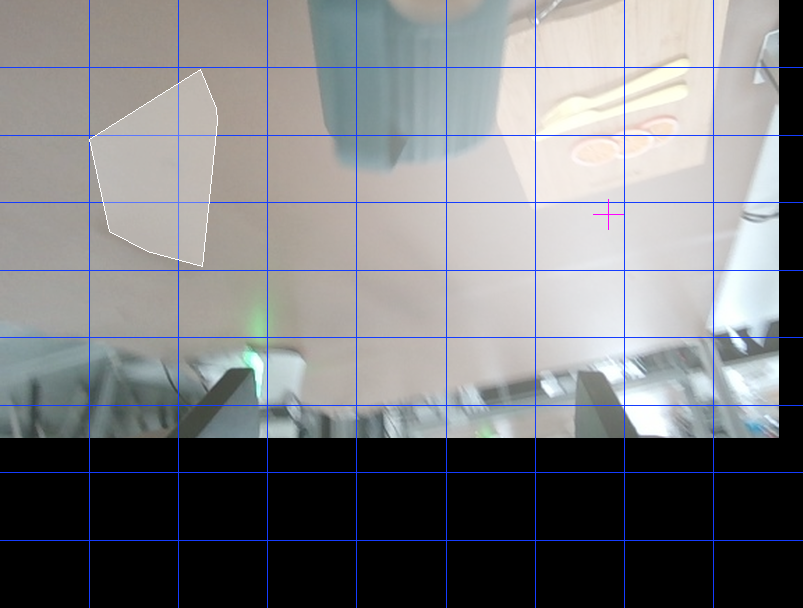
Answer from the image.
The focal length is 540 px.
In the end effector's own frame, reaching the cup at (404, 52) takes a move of 0.3 cm left, 10.5 cm up and 0.3 cm forward.
